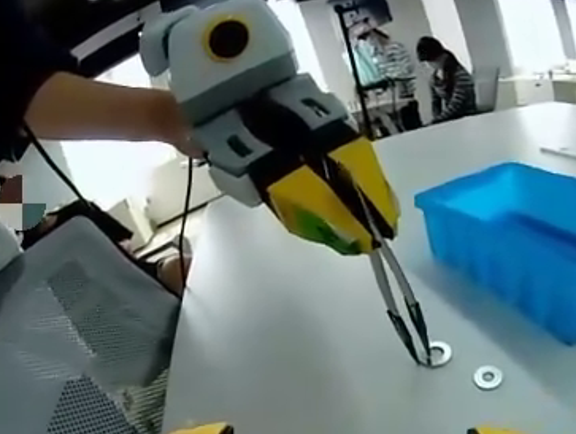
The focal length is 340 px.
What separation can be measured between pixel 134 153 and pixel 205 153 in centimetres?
446.7

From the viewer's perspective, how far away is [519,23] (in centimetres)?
333.0

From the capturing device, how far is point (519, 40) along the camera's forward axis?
3390 millimetres

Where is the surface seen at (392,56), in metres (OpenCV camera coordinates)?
(0.606, -1.056, 1.910)

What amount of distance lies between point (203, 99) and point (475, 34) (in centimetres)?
426.4

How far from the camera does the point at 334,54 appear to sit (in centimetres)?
393.3

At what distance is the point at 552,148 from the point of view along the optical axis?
418 mm

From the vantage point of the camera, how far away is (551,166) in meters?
0.358

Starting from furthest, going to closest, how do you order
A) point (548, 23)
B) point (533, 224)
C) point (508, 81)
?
point (548, 23) → point (508, 81) → point (533, 224)

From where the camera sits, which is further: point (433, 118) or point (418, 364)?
point (433, 118)

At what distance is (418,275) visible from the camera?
24.4cm

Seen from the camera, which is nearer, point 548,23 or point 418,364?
point 418,364

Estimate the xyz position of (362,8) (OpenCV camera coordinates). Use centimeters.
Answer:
(36.2, -126.1, 169.2)

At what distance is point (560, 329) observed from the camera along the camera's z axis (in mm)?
129

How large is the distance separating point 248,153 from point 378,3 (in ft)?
6.296

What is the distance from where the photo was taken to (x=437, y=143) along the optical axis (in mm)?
632

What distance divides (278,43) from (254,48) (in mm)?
15

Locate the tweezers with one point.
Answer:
(399, 307)
